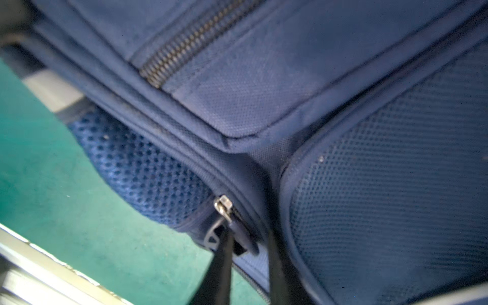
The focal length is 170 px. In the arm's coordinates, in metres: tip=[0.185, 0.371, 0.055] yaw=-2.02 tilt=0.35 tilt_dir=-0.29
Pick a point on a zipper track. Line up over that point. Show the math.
Zipper track: at (221, 17)
Going straight down, the gripper lands at: (243, 246)
Gap right in the picture ≈ -0.006 m
Gap up in the picture ≈ 0.093 m
Picture right, in the arm's axes = (cos(yaw), sin(yaw)) = (cos(-2.02), sin(-2.02)) = (-0.434, -0.901)
Picture up, in the arm's axes = (-sin(yaw), cos(yaw)) = (0.901, -0.434)
Move = gap right * picture right + gap up * picture up = -0.006 * (-0.434, -0.901) + 0.093 * (0.901, -0.434) = (0.086, -0.035) m
Goal = tip + move = (0.185, 0.371) + (0.086, -0.035) = (0.271, 0.336) m
Length of the move = sqrt(0.086^2 + (-0.035)^2) = 0.093 m
Lined up already (within 0.02 m)? 0.093 >= 0.02, so no
